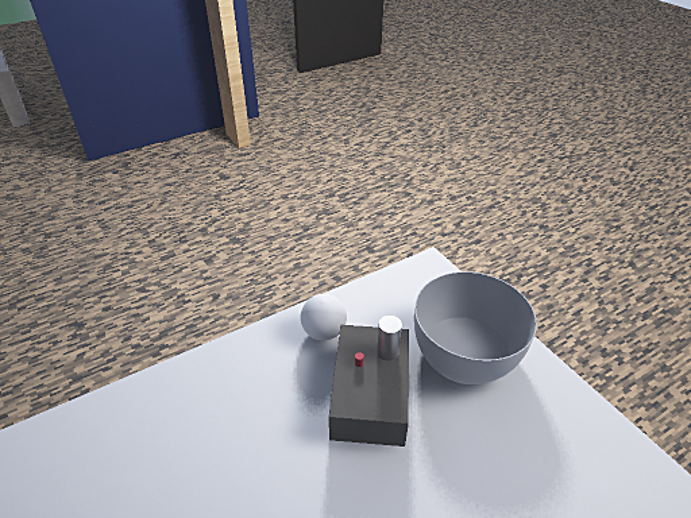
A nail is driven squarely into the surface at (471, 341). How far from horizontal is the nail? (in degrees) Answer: Approximately 90 deg
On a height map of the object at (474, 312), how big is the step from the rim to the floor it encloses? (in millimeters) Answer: Approximately 64 millimetres
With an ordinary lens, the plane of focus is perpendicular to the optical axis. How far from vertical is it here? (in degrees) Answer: Approximately 42 deg
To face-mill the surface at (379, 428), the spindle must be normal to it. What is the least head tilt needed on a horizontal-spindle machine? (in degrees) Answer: Approximately 1 deg
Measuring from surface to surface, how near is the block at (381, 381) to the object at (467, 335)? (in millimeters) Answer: Approximately 7 millimetres
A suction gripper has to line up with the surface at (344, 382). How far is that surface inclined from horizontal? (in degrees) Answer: Approximately 0 deg
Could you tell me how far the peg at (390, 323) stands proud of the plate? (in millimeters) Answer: Approximately 47 millimetres
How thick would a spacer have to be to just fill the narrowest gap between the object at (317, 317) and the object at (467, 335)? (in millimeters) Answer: Approximately 82 millimetres
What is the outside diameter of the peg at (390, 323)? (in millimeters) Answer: Approximately 24 millimetres
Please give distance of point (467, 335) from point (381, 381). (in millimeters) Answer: Approximately 155 millimetres
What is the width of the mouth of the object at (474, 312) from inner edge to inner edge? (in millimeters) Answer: Approximately 133 millimetres
